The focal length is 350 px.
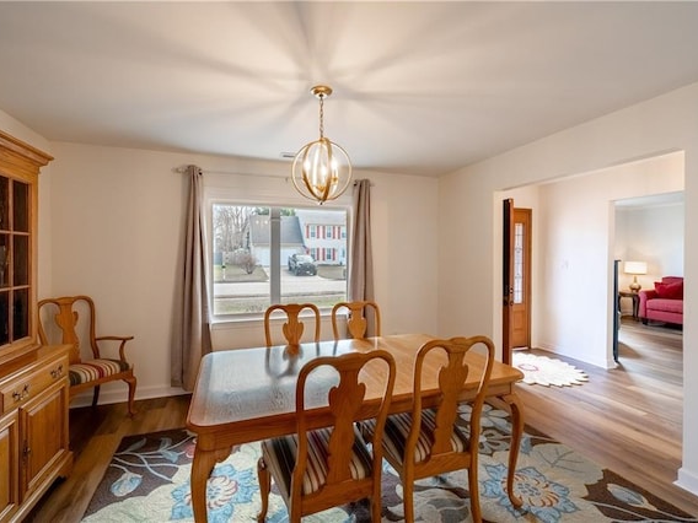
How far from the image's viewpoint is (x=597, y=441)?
2677mm

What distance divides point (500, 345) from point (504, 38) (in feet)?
9.76

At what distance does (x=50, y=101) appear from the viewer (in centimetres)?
234

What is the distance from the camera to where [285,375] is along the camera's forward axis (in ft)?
6.47

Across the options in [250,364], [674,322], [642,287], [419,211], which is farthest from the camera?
[642,287]

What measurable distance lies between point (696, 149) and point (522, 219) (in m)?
3.26

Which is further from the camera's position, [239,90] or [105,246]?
[105,246]

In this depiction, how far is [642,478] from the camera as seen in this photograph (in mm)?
2222

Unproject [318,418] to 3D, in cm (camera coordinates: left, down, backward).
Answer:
(13, 69, -154)

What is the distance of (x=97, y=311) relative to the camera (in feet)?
10.9

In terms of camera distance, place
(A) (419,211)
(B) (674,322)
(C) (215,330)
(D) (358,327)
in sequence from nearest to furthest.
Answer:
(D) (358,327)
(C) (215,330)
(A) (419,211)
(B) (674,322)

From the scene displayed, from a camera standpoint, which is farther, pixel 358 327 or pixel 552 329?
pixel 552 329

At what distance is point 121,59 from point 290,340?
6.60ft

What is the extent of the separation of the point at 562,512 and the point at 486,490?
15.5 inches

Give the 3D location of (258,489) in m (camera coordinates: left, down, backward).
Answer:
(0.56, 1.42, -2.16)

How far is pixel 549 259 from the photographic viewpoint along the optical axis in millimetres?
5235

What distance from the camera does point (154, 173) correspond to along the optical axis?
346cm

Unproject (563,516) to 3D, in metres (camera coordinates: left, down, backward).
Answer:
(-1.17, 1.39, -1.90)

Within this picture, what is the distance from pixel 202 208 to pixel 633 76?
3.54m

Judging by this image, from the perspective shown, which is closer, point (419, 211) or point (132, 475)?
point (132, 475)

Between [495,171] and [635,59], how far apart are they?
1.81 meters

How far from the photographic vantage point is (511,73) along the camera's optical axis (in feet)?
6.54

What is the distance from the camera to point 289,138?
3.07m
